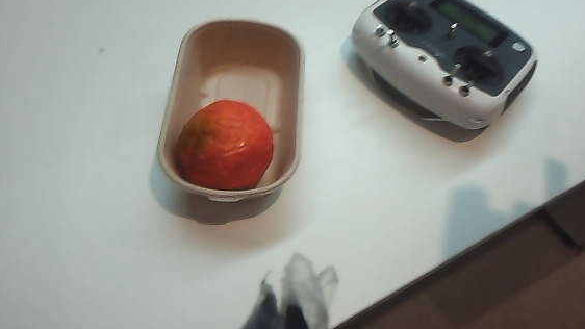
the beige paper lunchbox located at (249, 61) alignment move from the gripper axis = left: 7.1 cm; down: 10.0 cm
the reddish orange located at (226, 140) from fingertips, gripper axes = left: 6.7 cm; down: 10.5 cm; forward: 24.1 cm
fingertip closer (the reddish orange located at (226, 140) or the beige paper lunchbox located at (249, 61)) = reddish orange
